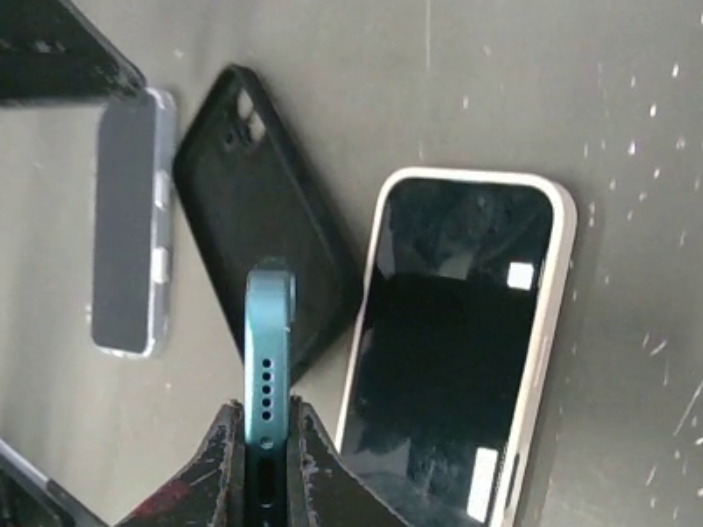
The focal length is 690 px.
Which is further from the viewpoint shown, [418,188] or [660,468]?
[418,188]

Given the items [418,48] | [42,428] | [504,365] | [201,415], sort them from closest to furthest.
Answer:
[504,365], [418,48], [201,415], [42,428]

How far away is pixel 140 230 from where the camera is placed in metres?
0.377

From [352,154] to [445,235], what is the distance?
67 mm

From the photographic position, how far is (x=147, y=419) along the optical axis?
0.380 metres

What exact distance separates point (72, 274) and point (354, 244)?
0.827 feet

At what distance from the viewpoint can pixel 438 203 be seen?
247mm

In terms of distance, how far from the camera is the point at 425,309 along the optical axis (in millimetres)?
247

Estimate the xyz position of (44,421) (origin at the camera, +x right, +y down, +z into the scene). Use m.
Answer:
(-0.221, 0.113, 0.469)

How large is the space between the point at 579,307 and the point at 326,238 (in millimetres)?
103

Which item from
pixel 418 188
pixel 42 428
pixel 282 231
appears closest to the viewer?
pixel 418 188

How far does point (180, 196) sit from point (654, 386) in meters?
0.246

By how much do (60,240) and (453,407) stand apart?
33.8 cm

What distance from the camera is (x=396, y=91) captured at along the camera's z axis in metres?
0.279

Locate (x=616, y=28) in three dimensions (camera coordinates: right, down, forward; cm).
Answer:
(8.1, -7.1, 22.4)

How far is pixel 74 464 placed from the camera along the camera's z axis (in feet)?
1.432

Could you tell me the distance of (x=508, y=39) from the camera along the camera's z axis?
9.78 inches

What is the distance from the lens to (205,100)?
1.144ft

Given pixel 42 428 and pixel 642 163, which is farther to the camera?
pixel 42 428

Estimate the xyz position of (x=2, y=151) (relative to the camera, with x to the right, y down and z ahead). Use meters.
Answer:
(-0.287, -0.093, 0.549)

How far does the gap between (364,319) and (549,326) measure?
0.240 feet

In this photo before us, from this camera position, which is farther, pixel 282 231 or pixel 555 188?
pixel 282 231

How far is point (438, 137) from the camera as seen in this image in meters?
0.264
